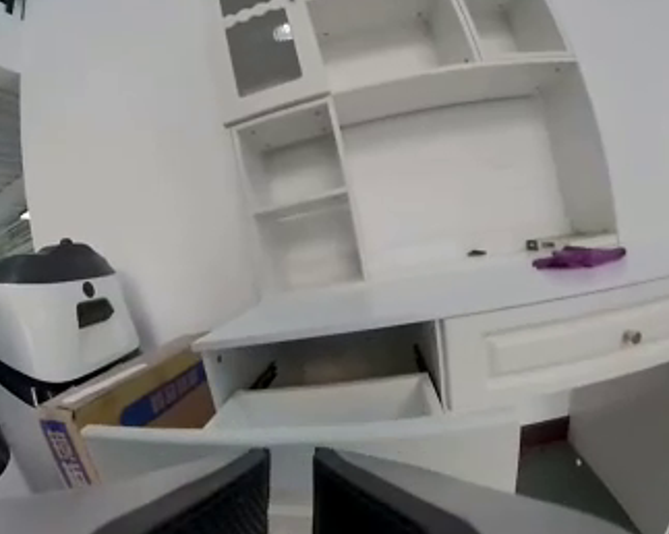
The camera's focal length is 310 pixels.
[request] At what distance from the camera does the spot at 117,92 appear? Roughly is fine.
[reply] approximately 41 in
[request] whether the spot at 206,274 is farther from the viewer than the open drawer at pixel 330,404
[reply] yes
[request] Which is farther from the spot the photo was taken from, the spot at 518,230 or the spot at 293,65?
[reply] the spot at 518,230
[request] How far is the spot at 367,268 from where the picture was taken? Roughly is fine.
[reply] approximately 31 in
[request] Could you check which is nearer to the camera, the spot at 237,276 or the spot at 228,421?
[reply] the spot at 228,421
